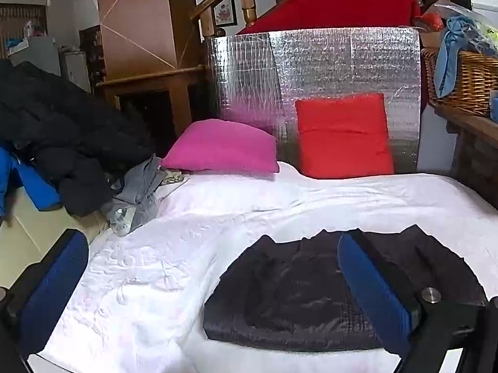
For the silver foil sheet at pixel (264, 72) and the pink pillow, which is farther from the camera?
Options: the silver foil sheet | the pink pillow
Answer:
the silver foil sheet
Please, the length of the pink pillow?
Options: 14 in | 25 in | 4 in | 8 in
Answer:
14 in
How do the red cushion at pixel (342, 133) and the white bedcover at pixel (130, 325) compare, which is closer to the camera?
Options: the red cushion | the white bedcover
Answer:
the white bedcover
